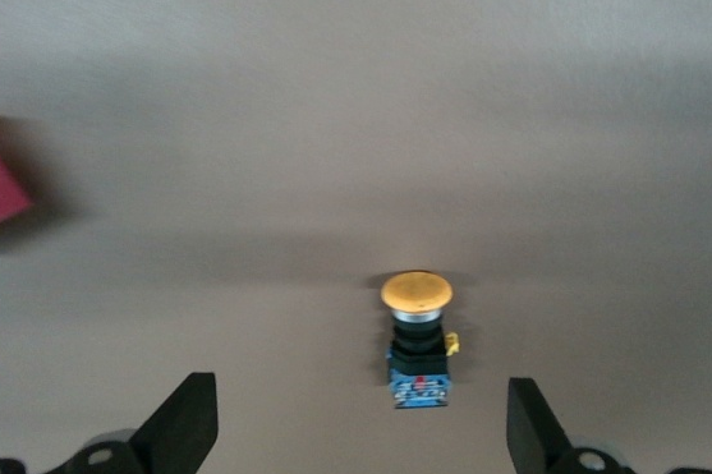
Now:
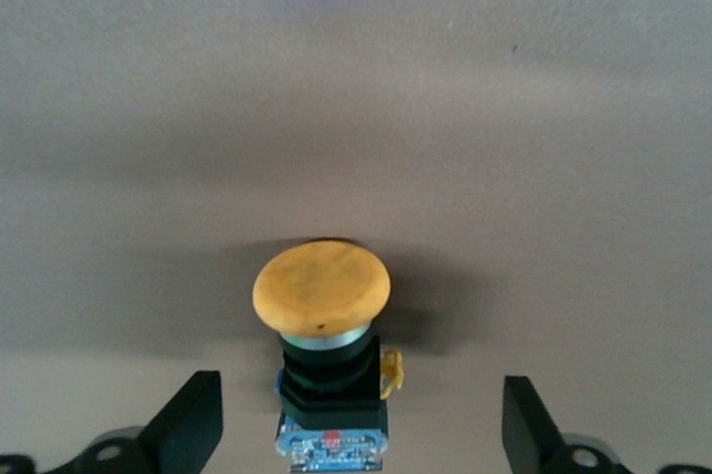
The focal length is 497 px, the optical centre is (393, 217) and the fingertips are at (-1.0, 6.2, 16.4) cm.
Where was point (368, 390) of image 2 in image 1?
[440, 350]
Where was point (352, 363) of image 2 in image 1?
[431, 333]
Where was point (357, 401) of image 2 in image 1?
[434, 356]
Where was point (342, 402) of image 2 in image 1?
[428, 356]
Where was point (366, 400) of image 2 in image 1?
[439, 355]
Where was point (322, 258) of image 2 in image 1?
[415, 278]
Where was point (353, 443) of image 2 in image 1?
[431, 385]
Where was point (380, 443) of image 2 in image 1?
[446, 385]
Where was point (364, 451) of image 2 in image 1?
[437, 391]
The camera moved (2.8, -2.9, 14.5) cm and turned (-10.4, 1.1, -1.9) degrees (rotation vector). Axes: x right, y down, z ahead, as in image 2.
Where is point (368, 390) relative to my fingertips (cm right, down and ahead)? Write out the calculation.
Same point in image 1: (440, 350)
Lens distortion: small
Without the rotation = (440, 350) rotated by (10.4, -1.1, 1.9) degrees = (426, 258)
Parallax in y = 258 − 390 = -132 px
Pixels from centre = 258 − 217 = 41 px
Depth = (focal length × move down − pixels from centre × move ahead) / parallax = (497 × (-2.9) − 41 × 14.5) / (-132) = (-1441.3 − 594.5) / (-132) = -2035.8 / (-132) = 15.4 cm
Right of the camera = (x − centre x) × depth / focal length = (368 − 393) × 15.4 / 497 = -0.8 cm
Down from the camera = (y − centre y) × depth / focal length = (390 − 217) × 15.4 / 497 = 5.4 cm
Offset = (right, down, depth) − fingertips = (-0.8, 5.4, 15.4) − (-1.0, 6.2, 16.4) = (0.2, -0.8, -1.0) cm
Would closing now pinch that exact spot? yes
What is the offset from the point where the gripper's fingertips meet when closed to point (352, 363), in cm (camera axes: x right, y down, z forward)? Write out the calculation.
Same point in image 1: (431, 333)
Lens distortion: small
Without the rotation = (431, 333) rotated by (10.4, -1.1, 1.9) degrees = (418, 242)
Parallax in y = 242 − 363 = -121 px
Pixels from centre = 242 − 217 = 25 px
Depth = (focal length × move down − pixels from centre × move ahead) / parallax = (497 × (-2.9) − 25 × 14.5) / (-121) = (-1441.3 − 362.5) / (-121) = -1803.8 / (-121) = 14.9 cm
Right of the camera = (x − centre x) × depth / focal length = (352 − 393) × 14.9 / 497 = -1.2 cm
Down from the camera = (y − centre y) × depth / focal length = (363 − 217) × 14.9 / 497 = 4.4 cm
Offset = (right, down, depth) − fingertips = (-1.2, 4.4, 14.9) − (-1.0, 6.2, 16.4) = (-0.2, -1.8, -1.5) cm
Would closing now pinch that exact spot? no
